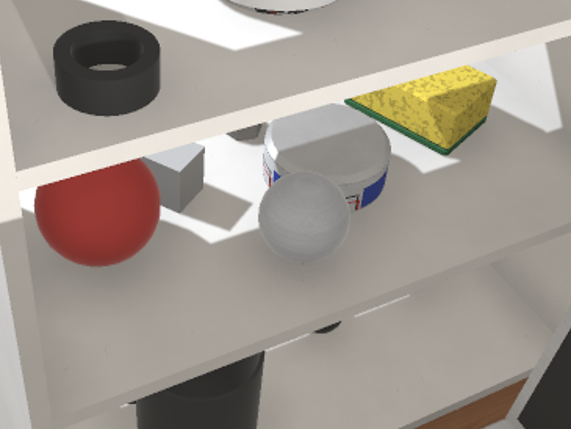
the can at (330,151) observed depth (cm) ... 61.9
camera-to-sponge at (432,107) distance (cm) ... 66.2
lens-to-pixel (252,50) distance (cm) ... 45.0
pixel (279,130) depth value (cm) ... 63.0
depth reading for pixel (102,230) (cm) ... 53.2
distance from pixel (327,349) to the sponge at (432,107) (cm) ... 22.4
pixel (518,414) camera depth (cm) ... 72.3
